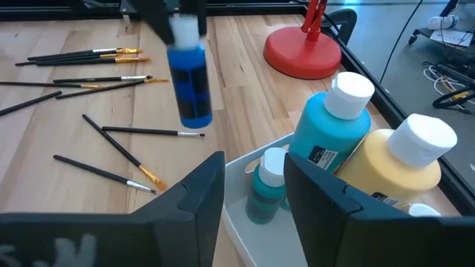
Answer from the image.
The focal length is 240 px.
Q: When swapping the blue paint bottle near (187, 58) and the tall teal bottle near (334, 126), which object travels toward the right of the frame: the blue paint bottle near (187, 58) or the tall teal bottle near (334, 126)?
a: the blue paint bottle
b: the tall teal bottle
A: a
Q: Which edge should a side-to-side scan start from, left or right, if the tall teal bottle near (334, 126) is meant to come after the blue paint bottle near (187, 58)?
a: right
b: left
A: b
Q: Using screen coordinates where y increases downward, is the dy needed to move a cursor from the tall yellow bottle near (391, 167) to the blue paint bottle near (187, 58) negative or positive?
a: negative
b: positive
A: a
